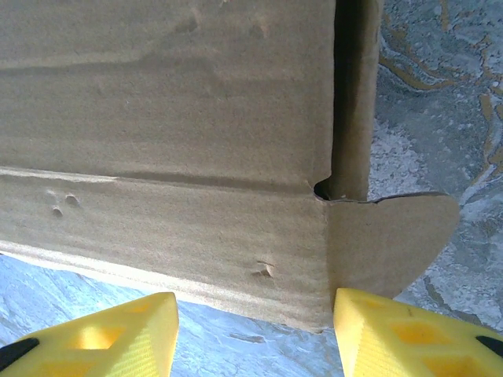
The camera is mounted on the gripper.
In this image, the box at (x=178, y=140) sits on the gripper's left.
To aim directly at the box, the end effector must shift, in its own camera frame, up.
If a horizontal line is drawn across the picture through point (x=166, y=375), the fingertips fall above it.
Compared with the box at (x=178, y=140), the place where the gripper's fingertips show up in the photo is lower.
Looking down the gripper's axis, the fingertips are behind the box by 2.8 cm.
